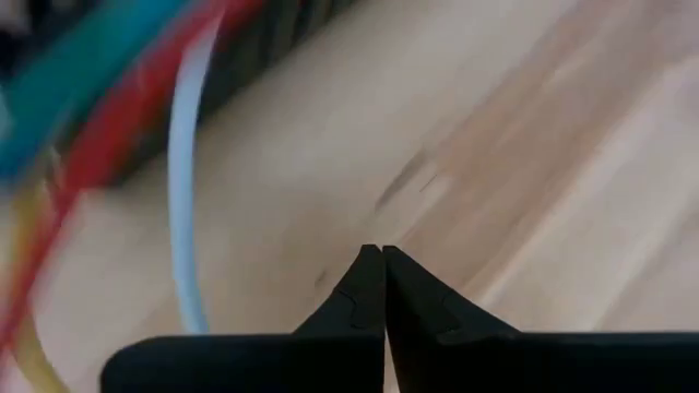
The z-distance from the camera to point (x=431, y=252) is 139mm.
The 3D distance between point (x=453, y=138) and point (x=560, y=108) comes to 54mm.
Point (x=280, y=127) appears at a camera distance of 129mm.
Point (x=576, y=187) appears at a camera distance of 155mm.
